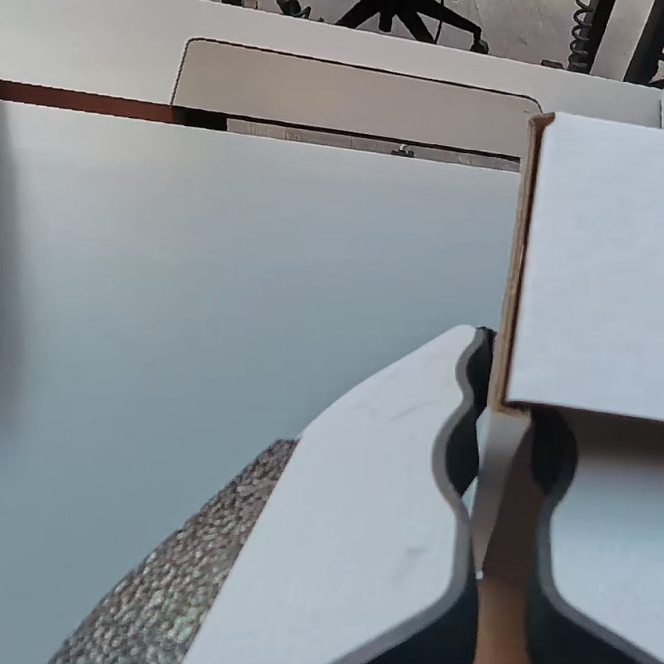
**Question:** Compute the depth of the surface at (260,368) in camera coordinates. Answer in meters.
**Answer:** I'd estimate 0.296 m.

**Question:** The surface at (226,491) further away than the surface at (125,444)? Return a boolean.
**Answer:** false

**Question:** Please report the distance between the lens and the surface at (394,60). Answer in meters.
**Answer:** About 0.522 m.

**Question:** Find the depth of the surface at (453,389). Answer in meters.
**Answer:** Looks like 0.103 m.

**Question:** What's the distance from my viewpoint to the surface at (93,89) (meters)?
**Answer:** Somewhere near 0.437 m.

